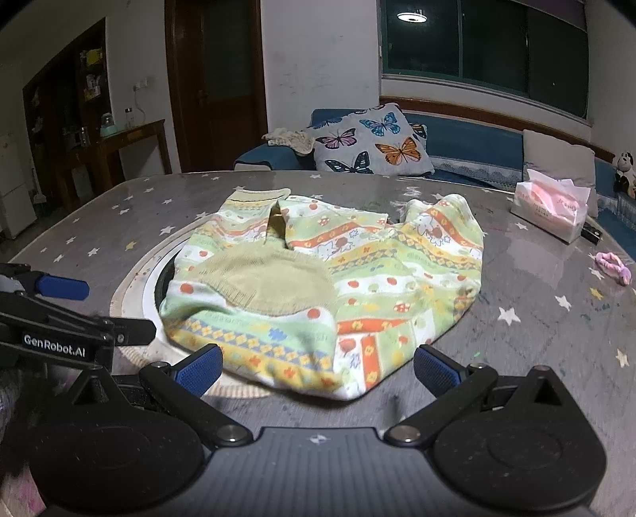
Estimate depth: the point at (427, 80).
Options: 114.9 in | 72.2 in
72.2 in

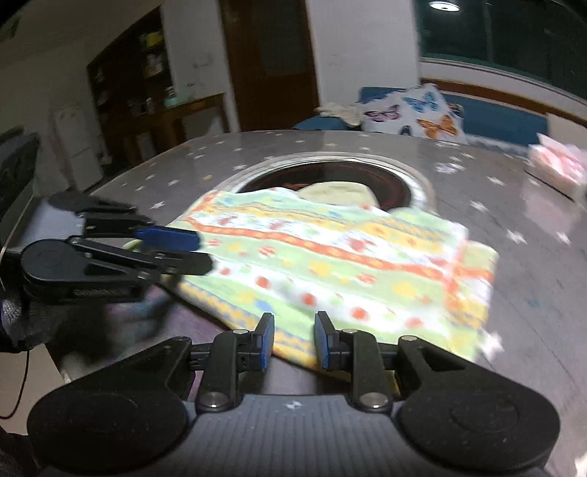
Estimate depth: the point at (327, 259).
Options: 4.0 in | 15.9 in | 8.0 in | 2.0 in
8.0 in

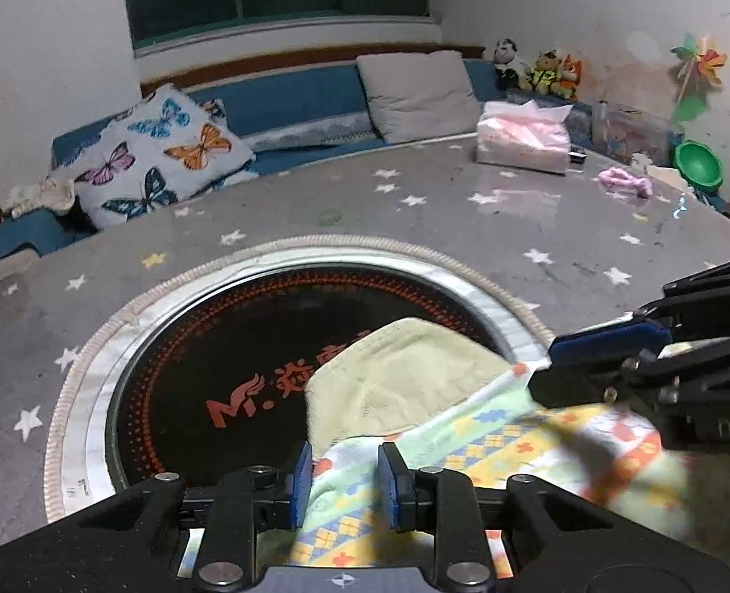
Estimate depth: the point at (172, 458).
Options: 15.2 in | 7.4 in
7.4 in

